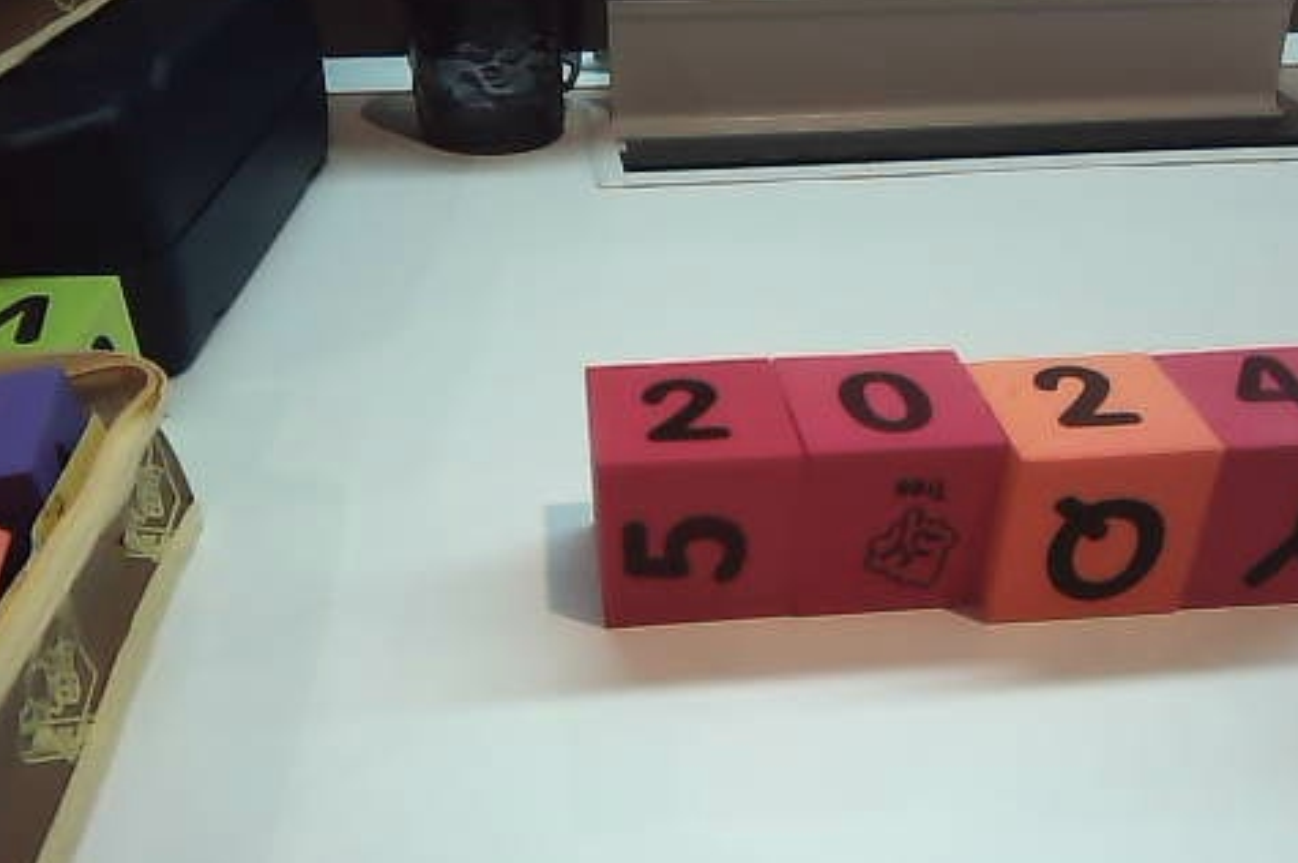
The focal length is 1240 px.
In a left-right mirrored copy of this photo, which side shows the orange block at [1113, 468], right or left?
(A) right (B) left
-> B
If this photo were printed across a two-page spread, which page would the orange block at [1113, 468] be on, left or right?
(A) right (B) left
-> A
